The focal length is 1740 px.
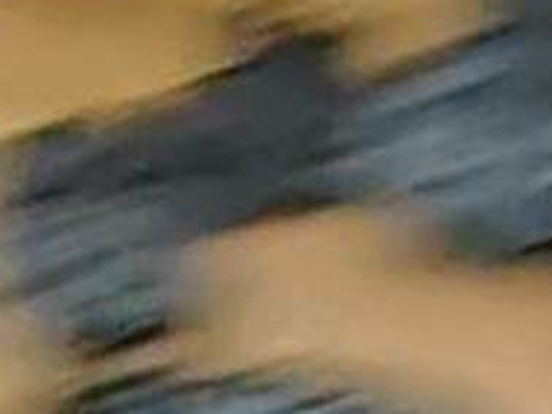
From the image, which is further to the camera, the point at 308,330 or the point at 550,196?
the point at 550,196

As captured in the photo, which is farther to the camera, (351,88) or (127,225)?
(351,88)

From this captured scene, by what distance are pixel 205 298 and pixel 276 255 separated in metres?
0.032

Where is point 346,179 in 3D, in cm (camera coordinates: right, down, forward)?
(2.2, -0.9, 55.5)

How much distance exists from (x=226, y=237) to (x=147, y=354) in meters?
0.065

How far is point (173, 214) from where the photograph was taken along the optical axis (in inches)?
20.91

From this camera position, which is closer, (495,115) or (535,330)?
(535,330)

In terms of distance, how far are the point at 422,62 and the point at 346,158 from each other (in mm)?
67

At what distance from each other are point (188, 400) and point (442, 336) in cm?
8.1

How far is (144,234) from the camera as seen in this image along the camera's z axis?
0.523m

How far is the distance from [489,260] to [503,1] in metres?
0.155

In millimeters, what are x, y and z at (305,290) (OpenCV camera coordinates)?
(9, 25, 511)

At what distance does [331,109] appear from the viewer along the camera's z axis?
586mm

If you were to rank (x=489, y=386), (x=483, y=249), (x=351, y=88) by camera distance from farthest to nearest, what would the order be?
(x=351, y=88)
(x=483, y=249)
(x=489, y=386)

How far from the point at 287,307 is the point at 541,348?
74 mm

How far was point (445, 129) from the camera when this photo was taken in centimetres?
57.4

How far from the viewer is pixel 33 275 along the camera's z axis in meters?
0.504

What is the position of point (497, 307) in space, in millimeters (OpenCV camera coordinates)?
(66, 30, 510)

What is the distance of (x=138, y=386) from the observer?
18.17 inches

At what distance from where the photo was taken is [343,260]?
525 mm

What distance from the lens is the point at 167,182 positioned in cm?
54.4

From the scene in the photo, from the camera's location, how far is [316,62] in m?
0.609

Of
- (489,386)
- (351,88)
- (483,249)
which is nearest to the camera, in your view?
(489,386)
